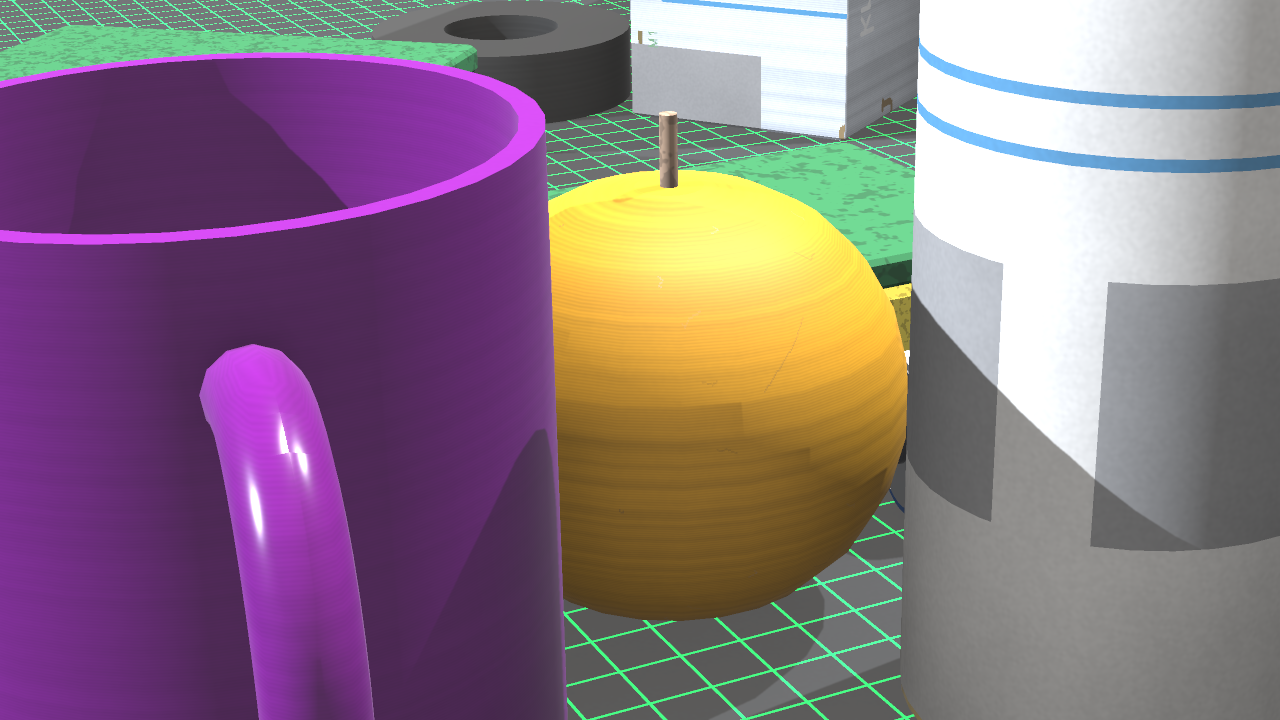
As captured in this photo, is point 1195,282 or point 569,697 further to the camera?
point 569,697

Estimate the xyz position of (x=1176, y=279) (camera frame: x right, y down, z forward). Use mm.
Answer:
(57, -9, 220)

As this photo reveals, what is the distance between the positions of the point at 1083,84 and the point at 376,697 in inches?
3.87

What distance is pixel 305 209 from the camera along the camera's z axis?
0.27 meters

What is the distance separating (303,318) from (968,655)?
0.10 metres

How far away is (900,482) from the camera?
325mm

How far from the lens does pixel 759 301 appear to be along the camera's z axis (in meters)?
0.27

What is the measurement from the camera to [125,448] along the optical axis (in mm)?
200

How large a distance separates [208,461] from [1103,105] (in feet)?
0.32

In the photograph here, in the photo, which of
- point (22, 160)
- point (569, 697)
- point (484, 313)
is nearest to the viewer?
point (484, 313)

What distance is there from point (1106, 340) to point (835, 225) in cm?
16.4

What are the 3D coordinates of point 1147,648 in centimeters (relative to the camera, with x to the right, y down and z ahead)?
(5.8, 3.3, 23.6)

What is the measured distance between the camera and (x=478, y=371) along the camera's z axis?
21.6cm

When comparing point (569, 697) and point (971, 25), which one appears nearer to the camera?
point (971, 25)

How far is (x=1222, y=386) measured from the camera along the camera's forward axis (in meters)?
0.23

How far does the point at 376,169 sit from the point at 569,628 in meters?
0.07

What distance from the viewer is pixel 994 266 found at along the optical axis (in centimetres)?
22.9

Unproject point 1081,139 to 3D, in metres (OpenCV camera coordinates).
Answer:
(0.047, -0.023, 0.217)

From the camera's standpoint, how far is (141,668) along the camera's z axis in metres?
0.21

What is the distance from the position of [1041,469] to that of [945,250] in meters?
0.03

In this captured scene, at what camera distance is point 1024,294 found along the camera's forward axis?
22.7 cm

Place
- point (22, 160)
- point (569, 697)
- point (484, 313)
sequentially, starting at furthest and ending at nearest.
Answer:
point (569, 697), point (22, 160), point (484, 313)
